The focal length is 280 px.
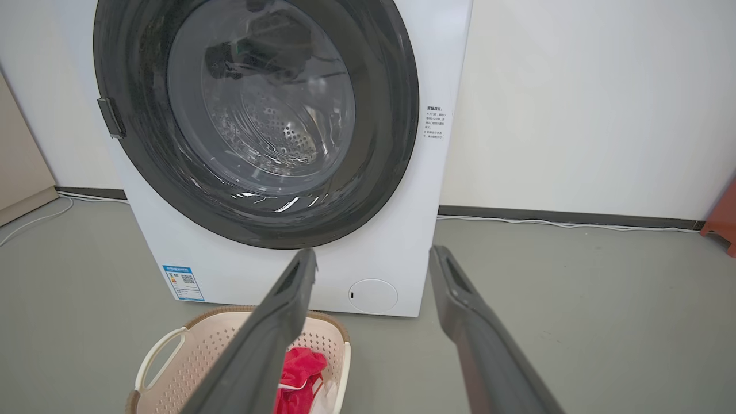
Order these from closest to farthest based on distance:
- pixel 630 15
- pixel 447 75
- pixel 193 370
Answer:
pixel 447 75 → pixel 193 370 → pixel 630 15

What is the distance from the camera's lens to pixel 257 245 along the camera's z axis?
56.3cm

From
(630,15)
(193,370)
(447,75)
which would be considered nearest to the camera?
(447,75)

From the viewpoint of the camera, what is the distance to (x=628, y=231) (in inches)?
40.53

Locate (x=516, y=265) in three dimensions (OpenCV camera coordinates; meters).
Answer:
(0.448, 0.106, 0.853)

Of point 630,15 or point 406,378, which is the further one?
point 630,15

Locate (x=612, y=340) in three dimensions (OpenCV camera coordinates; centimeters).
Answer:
(55.5, 24.9, 62.5)

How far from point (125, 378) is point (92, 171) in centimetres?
113.4

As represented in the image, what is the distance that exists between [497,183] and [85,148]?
66.92 inches

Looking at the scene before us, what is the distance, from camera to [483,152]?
1001 millimetres

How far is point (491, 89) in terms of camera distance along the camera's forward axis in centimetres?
88.4

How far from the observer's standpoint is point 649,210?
1.078m

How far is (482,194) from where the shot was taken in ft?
3.608

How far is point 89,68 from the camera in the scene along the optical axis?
1.393ft

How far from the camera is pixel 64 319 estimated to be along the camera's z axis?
27.01 inches

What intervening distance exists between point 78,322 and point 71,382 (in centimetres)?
19.5

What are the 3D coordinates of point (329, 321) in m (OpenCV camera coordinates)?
(-0.068, 0.160, 0.503)

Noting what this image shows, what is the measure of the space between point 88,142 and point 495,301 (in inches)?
65.16

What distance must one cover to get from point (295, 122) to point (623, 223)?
4.249 feet

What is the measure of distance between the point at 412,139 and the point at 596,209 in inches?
41.22

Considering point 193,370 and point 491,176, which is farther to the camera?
point 491,176

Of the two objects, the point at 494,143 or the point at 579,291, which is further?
the point at 494,143

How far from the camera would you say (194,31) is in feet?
1.366
